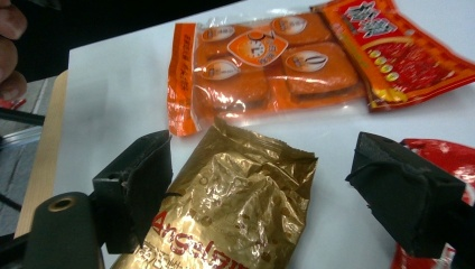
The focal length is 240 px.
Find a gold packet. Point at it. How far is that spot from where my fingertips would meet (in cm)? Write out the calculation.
Where the fingertips would meet: pixel (256, 148), depth ≈ 11.2 cm
Gold packet: pixel (227, 224), depth ≈ 14.0 cm
Ahead = object depth - fingertip depth = 14.0 - 11.2 = 2.8 cm
Right of the fingertips ≈ -1.4 cm
Down from the fingertips ≈ 4.5 cm
Straight-line distance = √(ahead² + right² + down²) = √(2.8² + (-1.4)² + 4.5²) = 5.5 cm
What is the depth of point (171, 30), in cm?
33.1
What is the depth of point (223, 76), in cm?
22.4
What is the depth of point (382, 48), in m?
0.237
